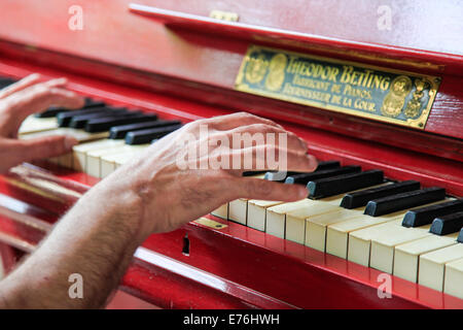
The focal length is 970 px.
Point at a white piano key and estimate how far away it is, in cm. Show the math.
Pixel: (376, 233)
Opposite edges: (348, 254), (440, 201)
Size in pixels = sqrt((440 - 348)^2 + (254 - 201)^2) = 106 px
Real size: about 8.6 cm
Distance from the camera = focal length * real size / size in pixels = 970 * 8.6 / 106 = 78.7 cm
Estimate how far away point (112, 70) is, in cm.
123.5
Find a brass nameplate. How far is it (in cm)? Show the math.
Pixel: (339, 85)
Opposite edges: (240, 68), (433, 101)
Size in pixels = sqrt((433 - 240)^2 + (101 - 68)^2) = 196 px
Real size: about 19.7 cm
Distance from the camera = focal length * real size / size in pixels = 970 * 19.7 / 196 = 97.5 cm
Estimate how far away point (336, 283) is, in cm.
77.8
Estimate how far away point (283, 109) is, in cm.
103.6
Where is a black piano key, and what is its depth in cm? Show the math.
Pixel: (377, 193)
Opposite edges: (341, 203), (419, 183)
Size in pixels = sqrt((419 - 341)^2 + (203 - 183)^2) = 81 px
Real size: about 7.2 cm
Distance from the camera = focal length * real size / size in pixels = 970 * 7.2 / 81 = 86.2 cm
